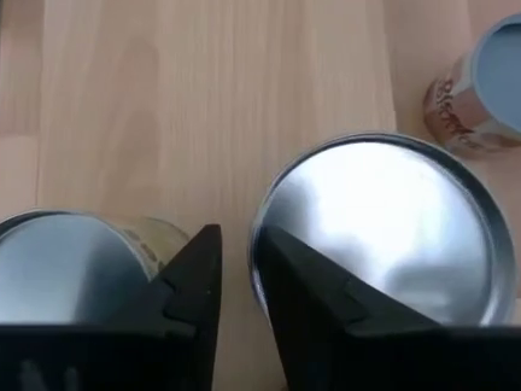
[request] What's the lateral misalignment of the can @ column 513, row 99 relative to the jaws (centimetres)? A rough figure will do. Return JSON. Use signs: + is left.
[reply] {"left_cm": -13}
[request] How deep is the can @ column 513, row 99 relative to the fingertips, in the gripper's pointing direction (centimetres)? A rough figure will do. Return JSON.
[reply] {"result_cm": 9}
